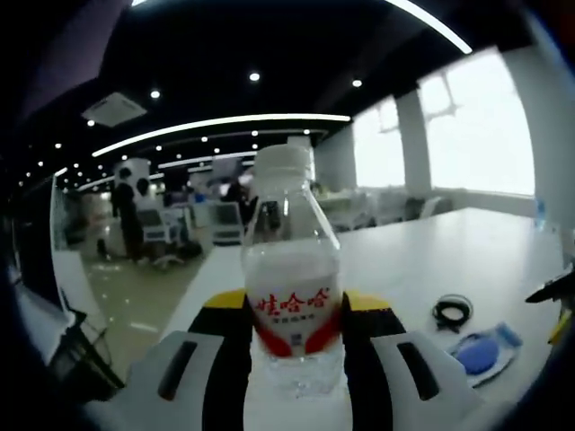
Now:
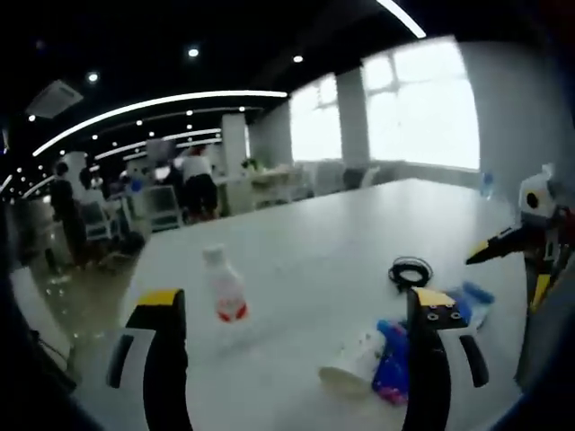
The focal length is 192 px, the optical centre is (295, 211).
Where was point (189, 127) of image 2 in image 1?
[254, 146]
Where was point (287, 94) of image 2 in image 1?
[350, 118]
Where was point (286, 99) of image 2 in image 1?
[349, 122]
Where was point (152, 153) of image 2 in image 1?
[217, 169]
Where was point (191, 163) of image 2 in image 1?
[256, 182]
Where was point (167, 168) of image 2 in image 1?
[231, 183]
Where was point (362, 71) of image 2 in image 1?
[419, 93]
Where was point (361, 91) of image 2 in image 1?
[421, 114]
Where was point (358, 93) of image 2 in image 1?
[417, 117]
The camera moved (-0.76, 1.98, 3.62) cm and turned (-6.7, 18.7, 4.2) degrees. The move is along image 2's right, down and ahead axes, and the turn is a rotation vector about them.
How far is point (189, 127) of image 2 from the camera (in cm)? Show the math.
Same point in image 1: (254, 146)
Lens distortion: too large to triangulate
Depth by eye ≈ 511.5 cm
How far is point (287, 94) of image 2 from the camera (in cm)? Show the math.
Same point in image 1: (350, 118)
Lens distortion: too large to triangulate
Depth by eye ≈ 402.7 cm
